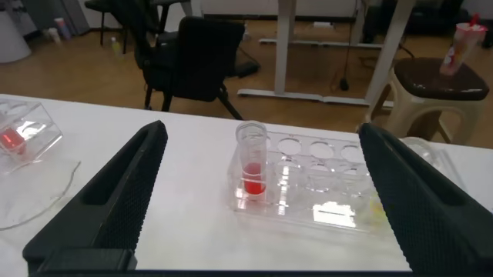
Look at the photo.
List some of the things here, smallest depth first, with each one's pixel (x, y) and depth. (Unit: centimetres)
- clear plastic test tube: [251, 135], 25.0 cm
- pink tumbler with straw: [467, 36], 88.5 cm
- brown and beige stool: [420, 92], 95.1 cm
- black office chair: [195, 66], 97.4 cm
- plastic bottle: [115, 45], 217.7 cm
- plastic bottle: [60, 22], 263.6 cm
- plastic bottle: [53, 32], 267.8 cm

